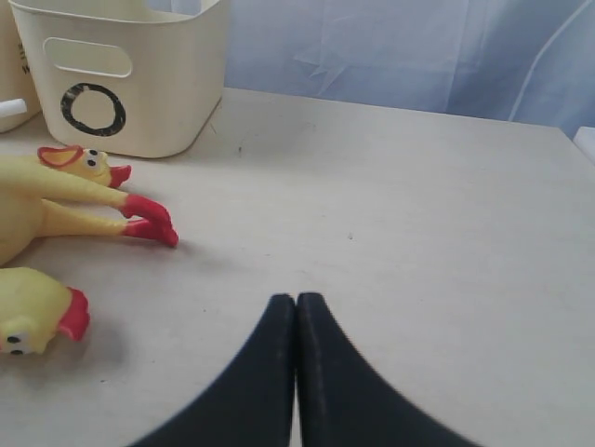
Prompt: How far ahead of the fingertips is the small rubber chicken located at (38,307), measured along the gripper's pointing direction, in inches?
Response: 5.5 inches along the approach axis.

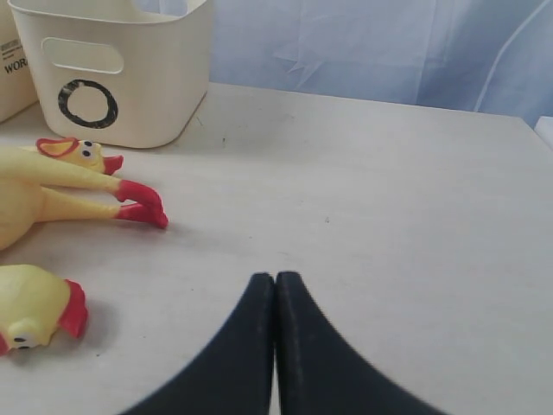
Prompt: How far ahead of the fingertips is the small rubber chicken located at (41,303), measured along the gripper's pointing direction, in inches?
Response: 5.2 inches along the approach axis.

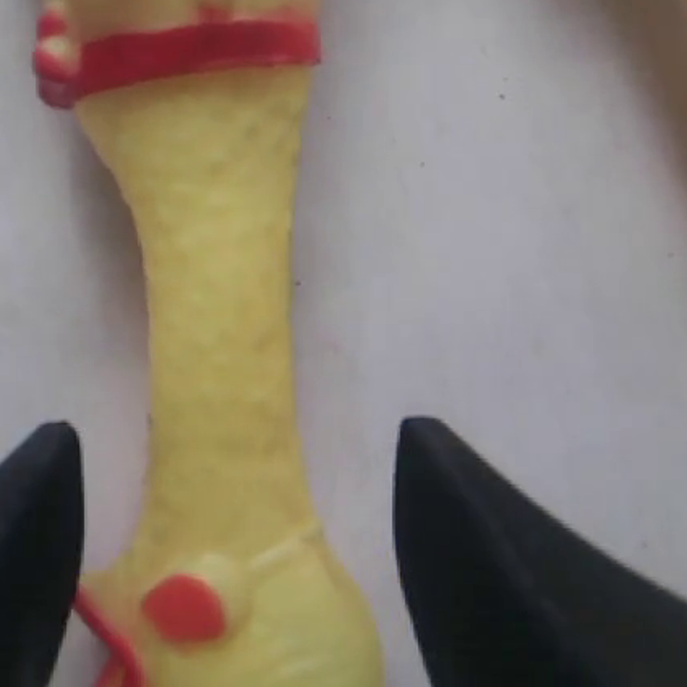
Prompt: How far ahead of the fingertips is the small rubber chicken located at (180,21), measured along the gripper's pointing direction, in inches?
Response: 0.7 inches along the approach axis.

